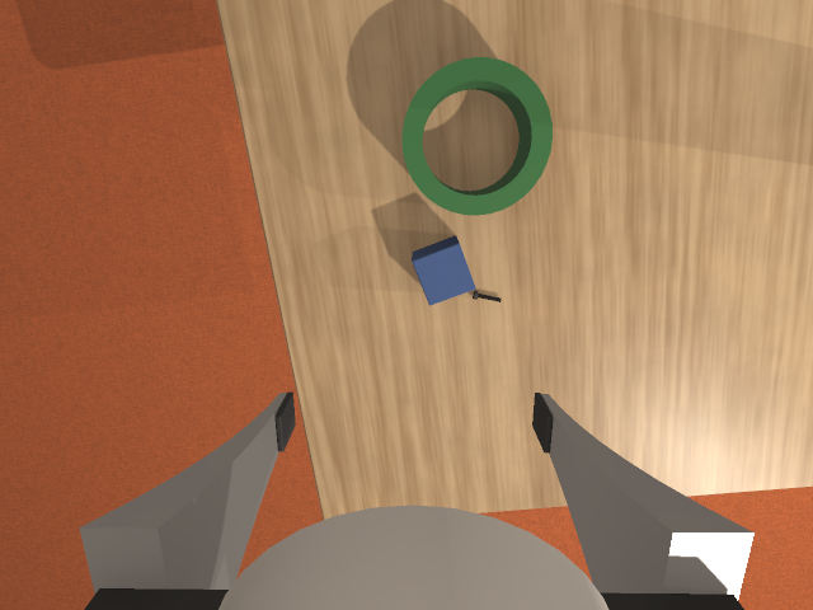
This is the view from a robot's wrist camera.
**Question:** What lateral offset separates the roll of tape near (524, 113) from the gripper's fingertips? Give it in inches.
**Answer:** Close to 3.0 inches right.

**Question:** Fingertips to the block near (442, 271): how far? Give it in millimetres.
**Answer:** 234 millimetres in a straight line.

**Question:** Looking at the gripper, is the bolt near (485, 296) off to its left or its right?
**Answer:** It's right for the bolt near (485, 296).

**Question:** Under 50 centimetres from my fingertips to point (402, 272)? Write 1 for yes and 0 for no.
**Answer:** 1

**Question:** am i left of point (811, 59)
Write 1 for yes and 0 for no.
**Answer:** 1

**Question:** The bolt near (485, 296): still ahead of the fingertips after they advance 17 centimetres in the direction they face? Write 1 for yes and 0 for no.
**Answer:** 1

